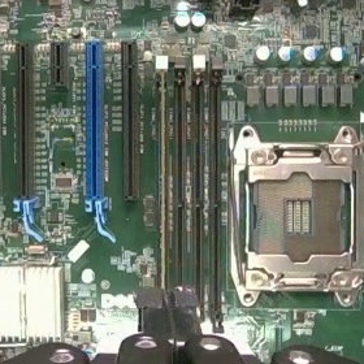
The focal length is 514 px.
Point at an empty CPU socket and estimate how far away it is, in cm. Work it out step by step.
Location: (298, 212)
Edge pixels: (299, 142), (299, 292)
Span in pixels = 292 - 142 = 150 px
Actual span ~ 8.5 cm
Distance from the camera = focal length * actual span / span in pixels = 514 * 8.5 / 150 = 29.1 cm
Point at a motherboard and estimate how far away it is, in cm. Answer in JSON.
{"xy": [55, 160], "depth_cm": 30.1}
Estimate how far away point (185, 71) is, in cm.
28.0
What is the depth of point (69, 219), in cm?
30.1
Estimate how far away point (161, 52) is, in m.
0.30
